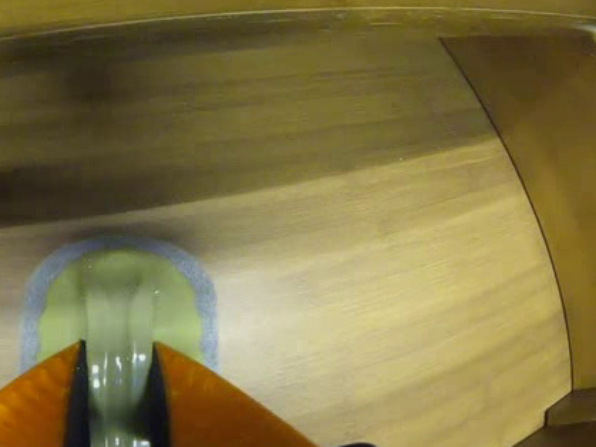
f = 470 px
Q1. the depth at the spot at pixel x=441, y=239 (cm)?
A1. 22.4

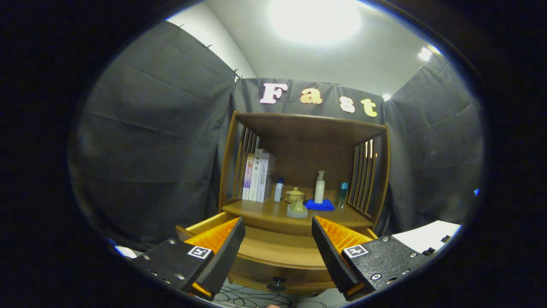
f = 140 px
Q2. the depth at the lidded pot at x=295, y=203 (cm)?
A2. 47.9

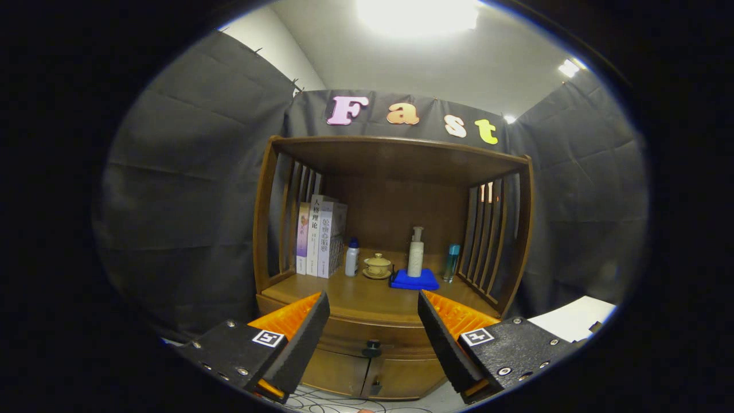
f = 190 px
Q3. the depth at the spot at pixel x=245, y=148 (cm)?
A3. 84.8

